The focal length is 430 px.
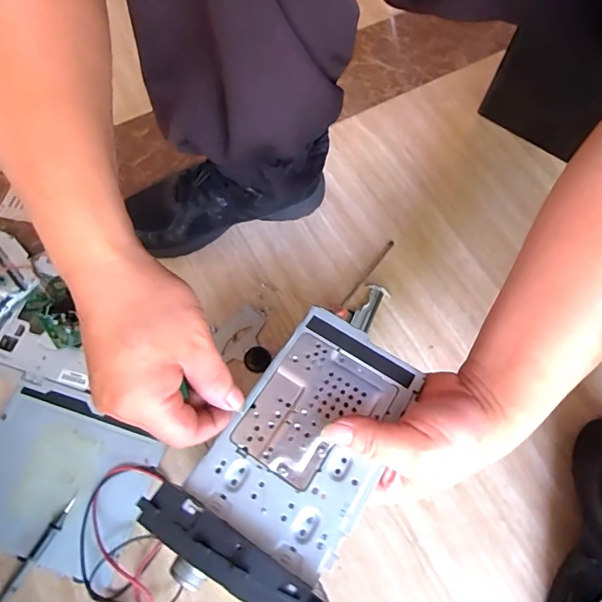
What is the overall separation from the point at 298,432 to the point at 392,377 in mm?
76

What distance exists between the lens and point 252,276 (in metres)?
0.534

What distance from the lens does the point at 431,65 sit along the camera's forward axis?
2.195 feet

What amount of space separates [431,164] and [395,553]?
1.614ft

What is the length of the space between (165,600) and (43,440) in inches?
7.98

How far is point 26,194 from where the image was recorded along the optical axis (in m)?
0.230

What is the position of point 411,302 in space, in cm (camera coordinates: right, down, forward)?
(13.5, 0.2, 52.3)

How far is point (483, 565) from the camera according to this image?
0.423 m

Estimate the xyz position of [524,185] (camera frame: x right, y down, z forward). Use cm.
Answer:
(31.6, -16.3, 60.4)

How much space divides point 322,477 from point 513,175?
534mm

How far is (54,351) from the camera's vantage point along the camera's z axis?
0.474 meters

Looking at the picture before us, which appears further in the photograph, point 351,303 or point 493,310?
point 351,303

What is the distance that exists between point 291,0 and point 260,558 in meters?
0.303

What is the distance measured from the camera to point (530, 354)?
27.0 centimetres

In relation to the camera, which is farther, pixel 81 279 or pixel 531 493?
pixel 531 493

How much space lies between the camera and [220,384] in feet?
0.883

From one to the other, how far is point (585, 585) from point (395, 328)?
28.9 centimetres

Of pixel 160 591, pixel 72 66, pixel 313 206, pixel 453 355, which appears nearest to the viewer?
pixel 72 66

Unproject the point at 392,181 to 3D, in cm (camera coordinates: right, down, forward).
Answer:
(12.8, -16.7, 59.8)

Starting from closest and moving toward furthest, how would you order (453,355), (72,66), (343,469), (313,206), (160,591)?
(72,66) → (343,469) → (160,591) → (453,355) → (313,206)

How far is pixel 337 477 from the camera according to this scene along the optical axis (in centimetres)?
27.4

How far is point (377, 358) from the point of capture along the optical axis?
12.31 inches

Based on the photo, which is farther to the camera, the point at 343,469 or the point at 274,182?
the point at 274,182
